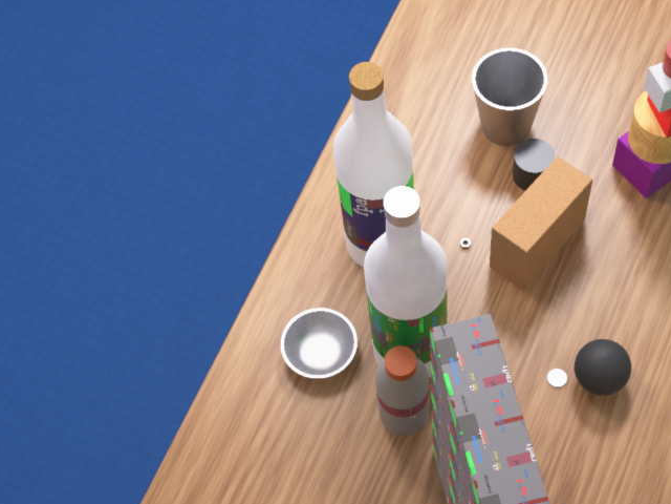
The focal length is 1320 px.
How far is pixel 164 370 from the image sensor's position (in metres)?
2.342

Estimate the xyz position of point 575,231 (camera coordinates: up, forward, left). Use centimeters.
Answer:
(2.2, 141.8, -25.8)

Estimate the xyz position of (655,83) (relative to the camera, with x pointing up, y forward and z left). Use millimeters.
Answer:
(165, 1294, -314)

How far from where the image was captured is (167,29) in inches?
106.22

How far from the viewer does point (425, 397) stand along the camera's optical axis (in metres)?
1.265

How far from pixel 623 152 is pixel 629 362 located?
245 mm

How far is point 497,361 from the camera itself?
104.0 centimetres

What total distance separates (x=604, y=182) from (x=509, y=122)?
12.8cm

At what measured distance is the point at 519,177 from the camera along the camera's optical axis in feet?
4.704

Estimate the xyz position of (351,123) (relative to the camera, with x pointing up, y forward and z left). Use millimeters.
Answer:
(119, 1226, -15)

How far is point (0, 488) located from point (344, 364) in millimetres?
1125

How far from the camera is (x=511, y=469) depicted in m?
0.997

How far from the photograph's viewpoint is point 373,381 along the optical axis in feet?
4.444

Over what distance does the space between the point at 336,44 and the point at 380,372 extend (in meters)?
1.497

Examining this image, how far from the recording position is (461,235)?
56.19 inches

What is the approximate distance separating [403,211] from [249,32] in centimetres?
164.9

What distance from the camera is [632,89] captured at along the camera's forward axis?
4.920ft
